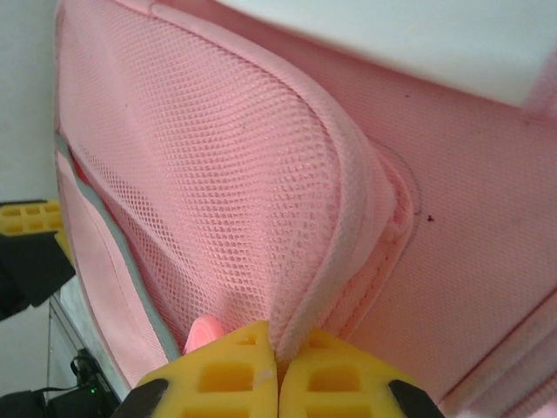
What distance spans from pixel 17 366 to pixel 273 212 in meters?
0.893

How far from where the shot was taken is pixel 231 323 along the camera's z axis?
0.335ft

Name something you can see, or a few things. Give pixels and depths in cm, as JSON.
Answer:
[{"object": "student bag", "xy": [261, 174], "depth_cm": 9.0}]

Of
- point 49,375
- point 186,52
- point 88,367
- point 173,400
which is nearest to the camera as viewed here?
point 173,400

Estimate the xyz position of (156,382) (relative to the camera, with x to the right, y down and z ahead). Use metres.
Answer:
(-0.023, 0.032, 0.063)

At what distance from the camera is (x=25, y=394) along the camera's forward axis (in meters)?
0.453

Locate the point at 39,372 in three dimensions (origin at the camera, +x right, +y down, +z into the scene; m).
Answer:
(-0.525, 0.353, 0.748)

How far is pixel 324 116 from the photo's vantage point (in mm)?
81

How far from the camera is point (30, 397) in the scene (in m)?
0.452

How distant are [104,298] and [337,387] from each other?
0.503ft

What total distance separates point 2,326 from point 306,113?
850 mm

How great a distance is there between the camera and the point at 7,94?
0.567 metres

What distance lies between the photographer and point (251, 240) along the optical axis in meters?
0.093

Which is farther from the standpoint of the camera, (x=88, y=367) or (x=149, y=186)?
(x=88, y=367)

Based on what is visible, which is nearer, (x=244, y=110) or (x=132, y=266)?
(x=244, y=110)

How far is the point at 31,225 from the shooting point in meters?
0.229

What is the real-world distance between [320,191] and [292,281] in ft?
0.073

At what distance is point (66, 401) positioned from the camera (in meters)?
0.480
